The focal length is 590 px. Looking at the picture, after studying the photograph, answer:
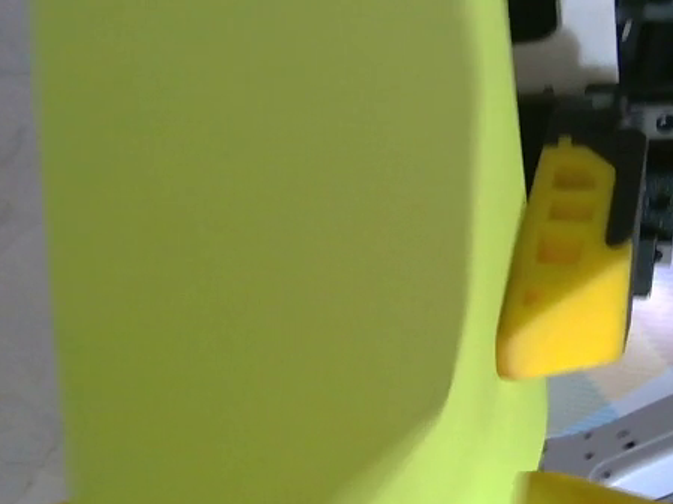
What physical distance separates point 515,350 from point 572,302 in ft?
0.06

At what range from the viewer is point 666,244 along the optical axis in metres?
0.20

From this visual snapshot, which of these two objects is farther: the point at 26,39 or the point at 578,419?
the point at 578,419

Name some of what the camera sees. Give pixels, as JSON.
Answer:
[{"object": "curved sheet", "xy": [262, 268]}]

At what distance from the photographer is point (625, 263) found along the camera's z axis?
0.432ft

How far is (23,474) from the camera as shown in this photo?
303mm

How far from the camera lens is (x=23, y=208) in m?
0.43

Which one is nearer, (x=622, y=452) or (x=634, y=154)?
(x=634, y=154)

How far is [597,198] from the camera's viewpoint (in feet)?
0.48

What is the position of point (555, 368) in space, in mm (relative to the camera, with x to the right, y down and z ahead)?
(52, 28, 138)

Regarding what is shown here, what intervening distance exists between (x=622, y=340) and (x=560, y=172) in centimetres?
4.6

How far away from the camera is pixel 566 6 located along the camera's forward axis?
0.554ft

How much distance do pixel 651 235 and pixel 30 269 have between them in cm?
37.3

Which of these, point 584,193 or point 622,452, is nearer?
point 584,193

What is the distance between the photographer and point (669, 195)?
18.2cm

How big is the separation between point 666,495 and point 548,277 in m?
0.36

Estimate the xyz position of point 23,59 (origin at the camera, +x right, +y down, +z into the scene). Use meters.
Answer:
(-0.290, -0.178, 0.552)

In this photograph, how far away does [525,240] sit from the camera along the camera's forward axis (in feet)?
0.47
